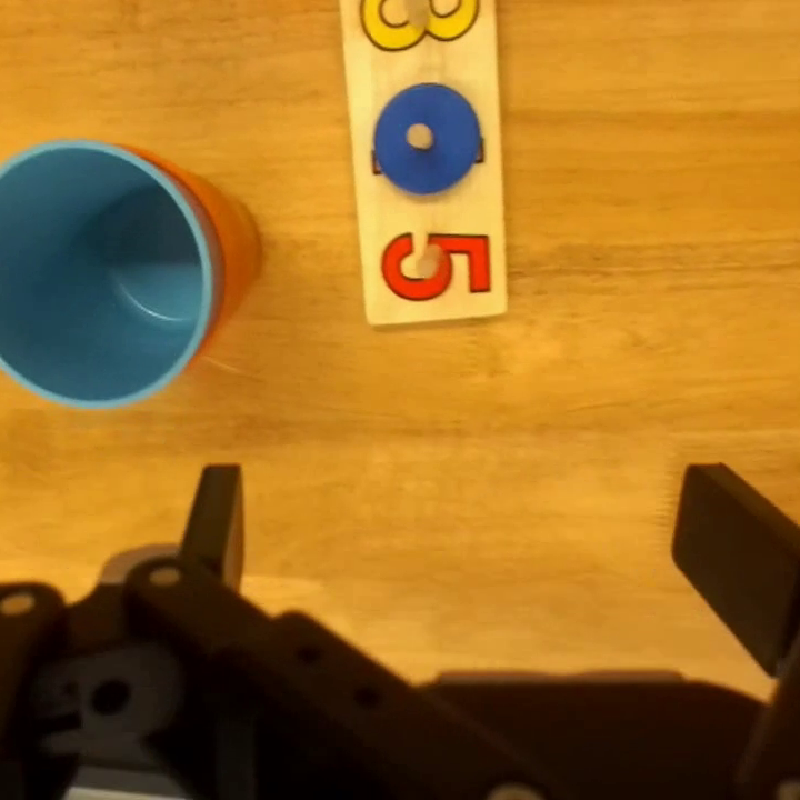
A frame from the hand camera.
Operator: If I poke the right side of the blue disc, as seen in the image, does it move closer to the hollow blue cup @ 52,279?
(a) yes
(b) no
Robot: (a)
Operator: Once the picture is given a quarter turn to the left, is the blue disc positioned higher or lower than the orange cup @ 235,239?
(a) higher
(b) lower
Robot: (a)
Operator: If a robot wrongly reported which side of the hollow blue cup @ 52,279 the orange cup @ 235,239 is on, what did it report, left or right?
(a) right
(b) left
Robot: (b)
